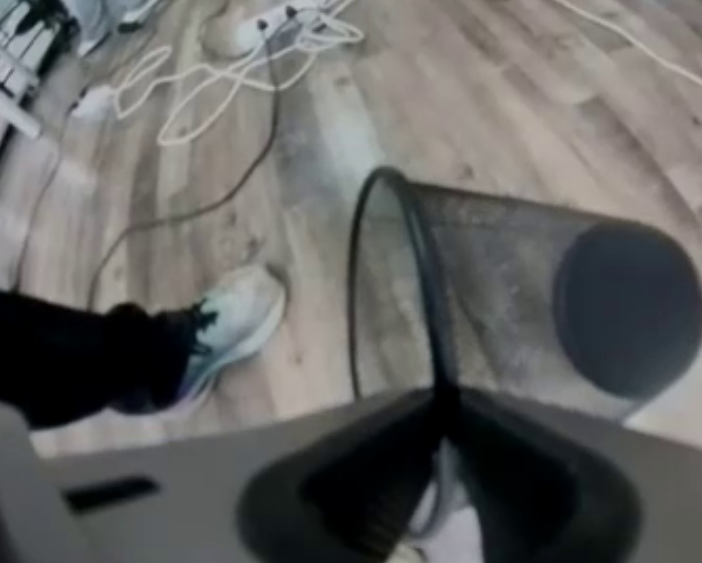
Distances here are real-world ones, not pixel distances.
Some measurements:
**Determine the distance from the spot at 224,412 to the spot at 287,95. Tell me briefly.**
Roughly 59.9 cm.

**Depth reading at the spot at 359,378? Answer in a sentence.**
It's about 42.5 cm away.

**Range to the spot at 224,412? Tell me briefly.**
48.8 cm.

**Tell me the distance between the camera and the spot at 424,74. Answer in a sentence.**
It's roughly 51.4 cm from the lens.

